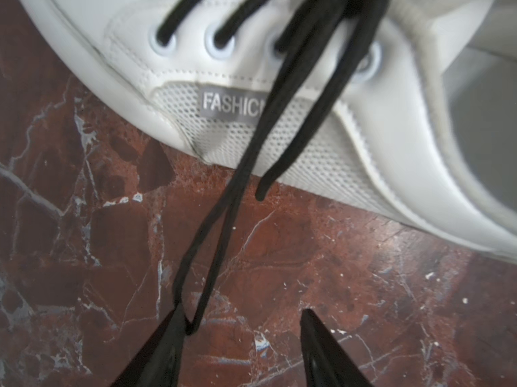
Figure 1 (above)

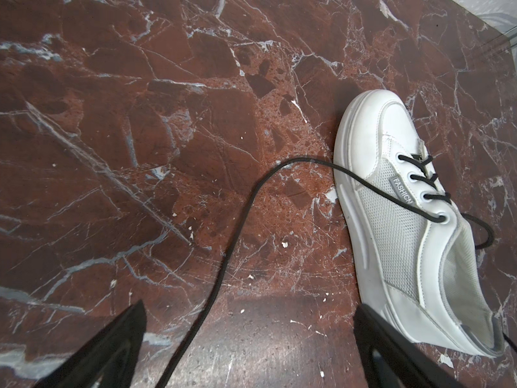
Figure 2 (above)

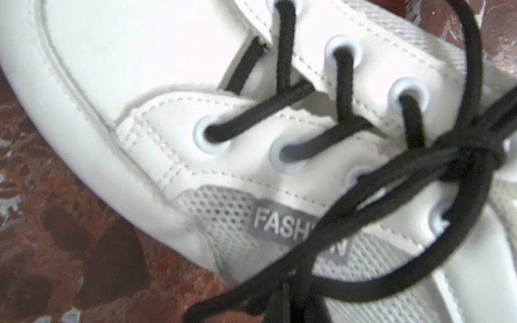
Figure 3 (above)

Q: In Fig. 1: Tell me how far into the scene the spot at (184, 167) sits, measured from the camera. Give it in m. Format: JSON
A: {"result_m": 0.131}
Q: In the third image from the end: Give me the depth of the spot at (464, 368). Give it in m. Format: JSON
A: {"result_m": 0.151}
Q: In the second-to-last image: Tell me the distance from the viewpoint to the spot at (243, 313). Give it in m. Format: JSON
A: {"result_m": 0.180}
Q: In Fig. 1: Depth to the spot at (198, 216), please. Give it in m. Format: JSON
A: {"result_m": 0.137}
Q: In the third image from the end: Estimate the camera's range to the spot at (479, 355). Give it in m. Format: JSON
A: {"result_m": 0.149}
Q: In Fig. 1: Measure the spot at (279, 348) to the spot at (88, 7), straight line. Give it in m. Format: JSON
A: {"result_m": 0.191}
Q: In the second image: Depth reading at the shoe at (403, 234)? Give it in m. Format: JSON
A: {"result_m": 0.197}
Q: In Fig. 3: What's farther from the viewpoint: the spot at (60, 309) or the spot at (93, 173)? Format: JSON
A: {"result": "spot at (60, 309)"}
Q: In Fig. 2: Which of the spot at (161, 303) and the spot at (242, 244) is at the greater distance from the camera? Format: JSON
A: {"result": "spot at (242, 244)"}
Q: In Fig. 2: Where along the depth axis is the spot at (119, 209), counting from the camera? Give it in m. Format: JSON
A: {"result_m": 0.152}
